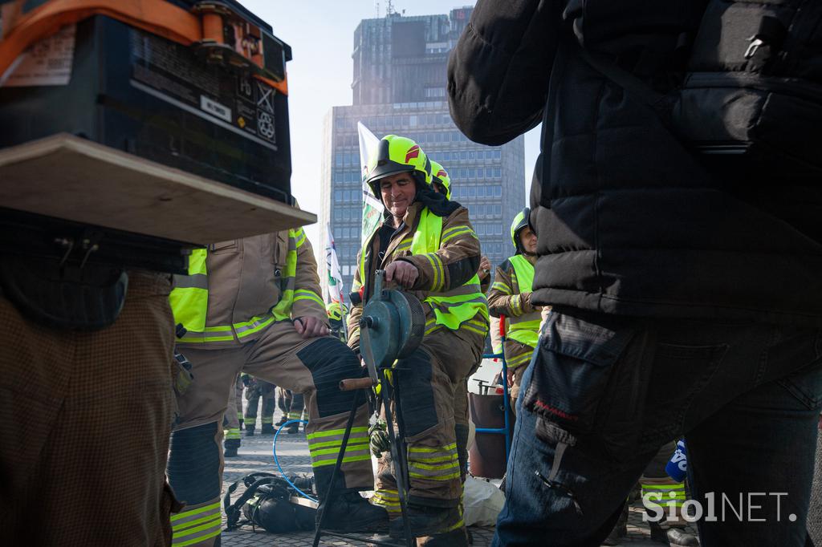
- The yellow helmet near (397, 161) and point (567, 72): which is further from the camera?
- The yellow helmet near (397, 161)
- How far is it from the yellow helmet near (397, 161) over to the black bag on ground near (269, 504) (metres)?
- 1.75 meters
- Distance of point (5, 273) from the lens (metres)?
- 2.35 meters
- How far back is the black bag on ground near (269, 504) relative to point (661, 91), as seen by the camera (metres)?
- 2.11 meters
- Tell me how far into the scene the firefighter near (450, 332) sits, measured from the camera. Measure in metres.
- 4.45 meters
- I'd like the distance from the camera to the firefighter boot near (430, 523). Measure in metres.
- 4.08 meters
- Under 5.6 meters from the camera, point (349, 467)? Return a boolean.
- True
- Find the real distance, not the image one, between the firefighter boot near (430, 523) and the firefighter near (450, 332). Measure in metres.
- 0.86 meters
